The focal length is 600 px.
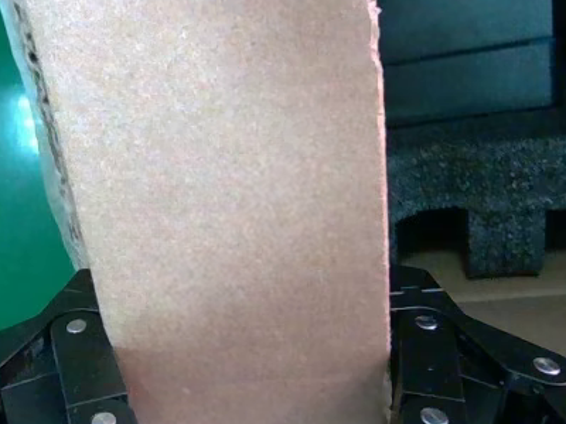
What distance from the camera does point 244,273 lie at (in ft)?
0.364

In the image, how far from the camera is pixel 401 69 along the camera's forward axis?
42.3cm

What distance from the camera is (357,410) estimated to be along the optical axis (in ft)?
0.403

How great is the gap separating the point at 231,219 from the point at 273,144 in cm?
1.5

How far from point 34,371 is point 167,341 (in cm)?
2.7

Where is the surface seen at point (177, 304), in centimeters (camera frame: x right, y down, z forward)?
(-2.0, 1.8, 11.2)

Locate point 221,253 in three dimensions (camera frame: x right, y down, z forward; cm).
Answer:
(-1.2, 0.8, 10.9)

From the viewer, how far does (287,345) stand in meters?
0.117

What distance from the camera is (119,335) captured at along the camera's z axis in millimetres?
113

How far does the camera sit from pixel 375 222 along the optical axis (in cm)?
11.0

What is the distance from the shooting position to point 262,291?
11.3cm

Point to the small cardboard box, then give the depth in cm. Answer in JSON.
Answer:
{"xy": [228, 168], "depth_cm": 10.4}

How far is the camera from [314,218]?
10.8 cm

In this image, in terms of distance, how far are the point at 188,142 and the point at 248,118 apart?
0.011 meters

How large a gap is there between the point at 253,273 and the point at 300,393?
0.028m
